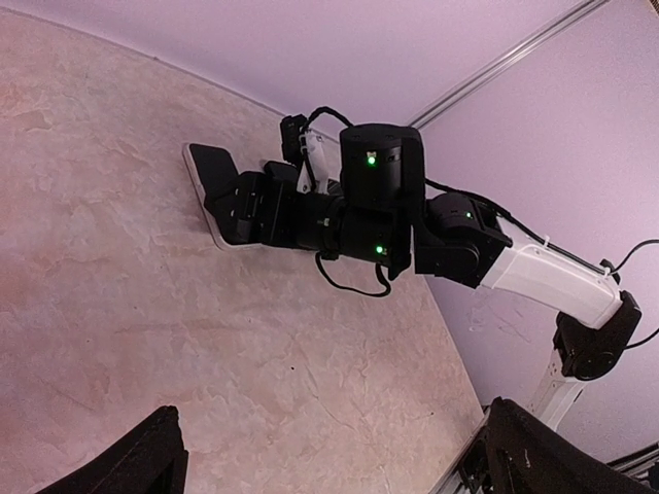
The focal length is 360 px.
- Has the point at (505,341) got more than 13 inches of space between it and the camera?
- Yes
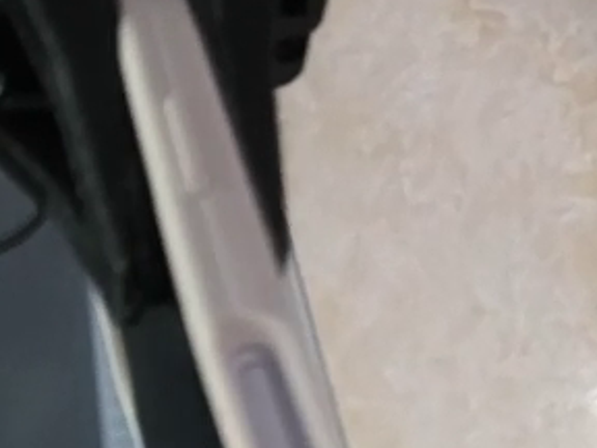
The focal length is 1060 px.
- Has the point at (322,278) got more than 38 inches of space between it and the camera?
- No
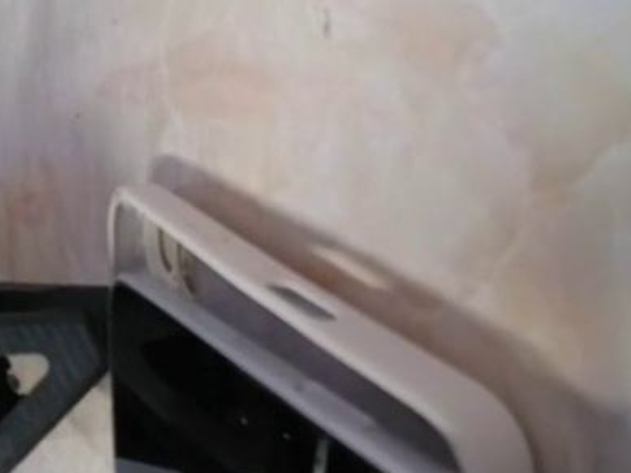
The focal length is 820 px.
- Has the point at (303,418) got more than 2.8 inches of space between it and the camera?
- Yes
